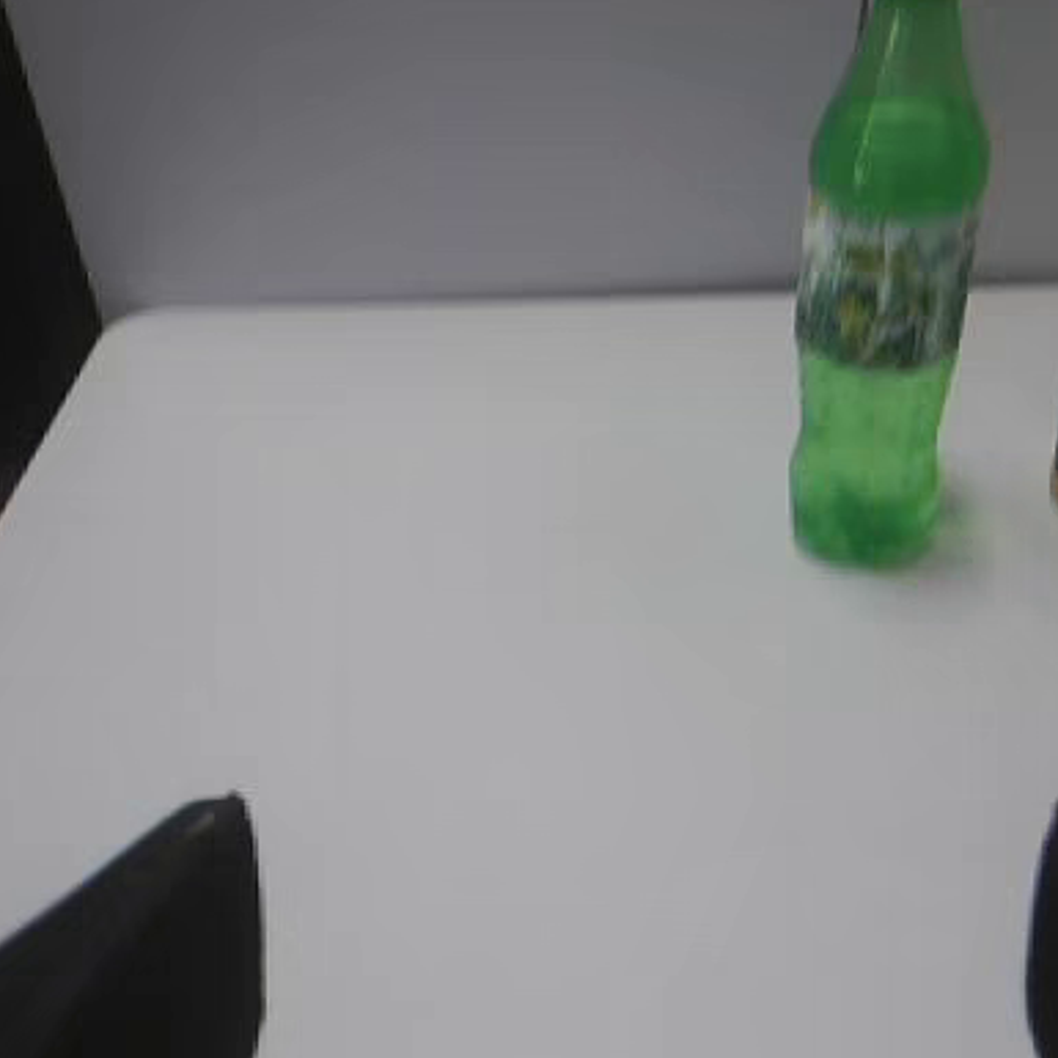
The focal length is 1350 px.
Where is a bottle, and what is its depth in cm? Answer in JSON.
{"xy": [899, 152], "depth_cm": 44.8}
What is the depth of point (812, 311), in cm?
50.1
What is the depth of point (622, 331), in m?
0.696
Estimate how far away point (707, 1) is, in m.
0.623
